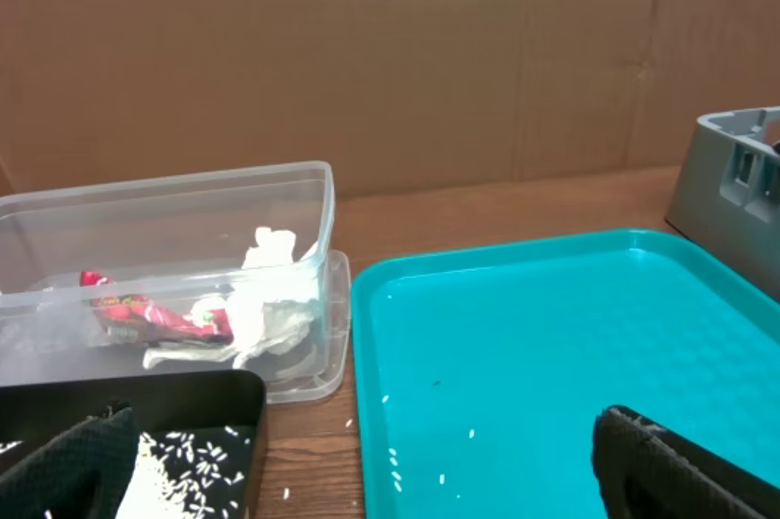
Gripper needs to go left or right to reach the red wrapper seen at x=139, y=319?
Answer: Left
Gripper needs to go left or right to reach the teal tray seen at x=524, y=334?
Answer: Right
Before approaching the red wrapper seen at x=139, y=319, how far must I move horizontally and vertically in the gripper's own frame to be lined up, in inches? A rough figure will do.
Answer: Left: 6 inches, then down: 4 inches
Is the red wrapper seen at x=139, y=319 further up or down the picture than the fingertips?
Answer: Up
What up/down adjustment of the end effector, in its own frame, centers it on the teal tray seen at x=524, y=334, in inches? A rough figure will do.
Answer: Down: 5 inches
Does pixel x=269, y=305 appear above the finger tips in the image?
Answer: Yes
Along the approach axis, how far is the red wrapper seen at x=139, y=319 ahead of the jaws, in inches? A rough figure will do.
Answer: Approx. 7 inches
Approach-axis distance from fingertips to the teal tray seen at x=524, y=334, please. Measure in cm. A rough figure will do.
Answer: Approx. 23 centimeters
